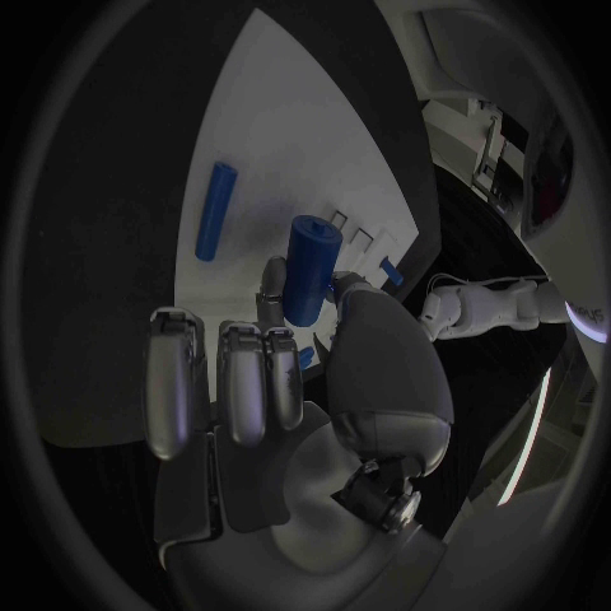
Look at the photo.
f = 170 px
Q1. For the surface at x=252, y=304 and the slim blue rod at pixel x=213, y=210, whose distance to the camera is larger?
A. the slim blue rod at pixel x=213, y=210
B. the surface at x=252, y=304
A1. B

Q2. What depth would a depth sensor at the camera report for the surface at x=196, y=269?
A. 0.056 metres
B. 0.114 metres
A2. B

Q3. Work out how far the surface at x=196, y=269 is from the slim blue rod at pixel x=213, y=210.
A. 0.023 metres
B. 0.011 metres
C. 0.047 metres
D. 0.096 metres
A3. C

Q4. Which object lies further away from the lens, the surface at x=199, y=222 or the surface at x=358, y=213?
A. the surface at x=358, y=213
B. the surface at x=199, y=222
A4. A

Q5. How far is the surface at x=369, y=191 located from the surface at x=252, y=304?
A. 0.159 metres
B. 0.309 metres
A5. A

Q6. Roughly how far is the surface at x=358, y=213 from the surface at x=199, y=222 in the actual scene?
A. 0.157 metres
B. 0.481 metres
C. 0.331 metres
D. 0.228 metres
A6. A

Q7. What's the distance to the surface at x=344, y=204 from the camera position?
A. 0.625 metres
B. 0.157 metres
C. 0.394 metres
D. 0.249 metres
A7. B

